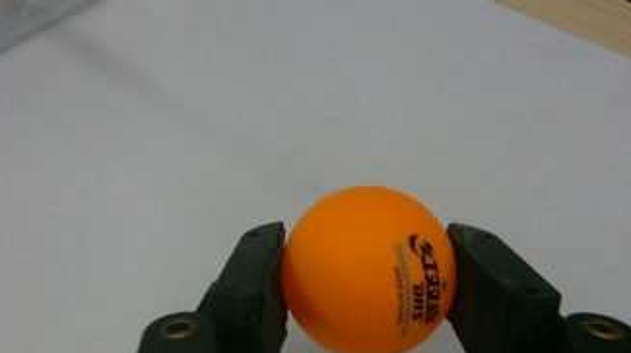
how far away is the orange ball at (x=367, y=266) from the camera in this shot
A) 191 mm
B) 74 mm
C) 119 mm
B
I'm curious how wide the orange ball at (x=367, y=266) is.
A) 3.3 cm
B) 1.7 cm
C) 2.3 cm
A
